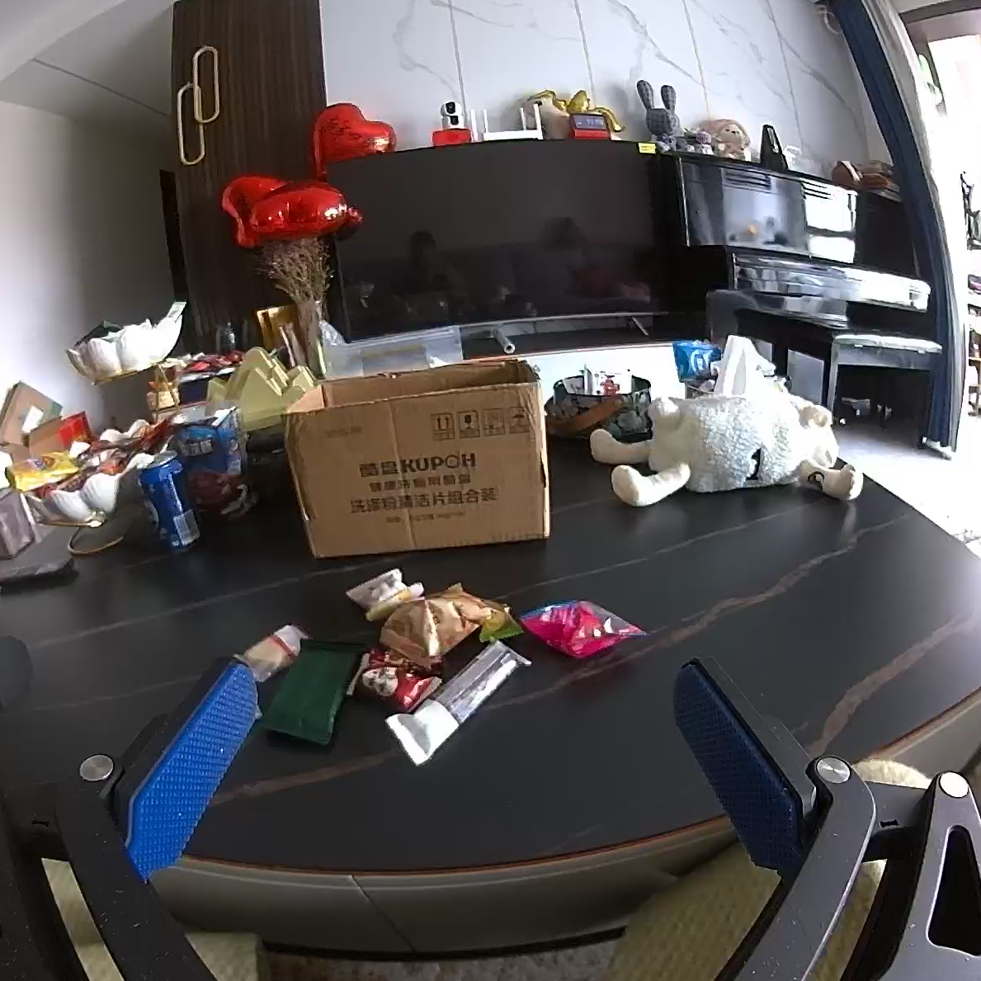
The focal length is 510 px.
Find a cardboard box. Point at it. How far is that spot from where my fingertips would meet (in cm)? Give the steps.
Where the fingertips would meet: pixel (469, 648), depth ≈ 12.9 cm
Cardboard box: pixel (436, 455), depth ≈ 44.3 cm
Forward = object depth − fingertip depth = 44.3 − 12.9 = 31.4 cm
Right of the fingertips ≈ -2.6 cm
Down from the fingertips ≈ -8.2 cm
Total distance = √(forward² + right² + down²) = √(31.4² + (-2.6)² + (-8.2)²) = 32.6 cm
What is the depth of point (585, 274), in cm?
173.1
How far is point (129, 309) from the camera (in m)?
2.738
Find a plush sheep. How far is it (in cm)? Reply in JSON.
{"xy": [766, 436], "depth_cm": 49.8}
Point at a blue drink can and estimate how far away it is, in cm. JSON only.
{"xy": [170, 511], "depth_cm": 51.5}
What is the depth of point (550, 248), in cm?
168.2
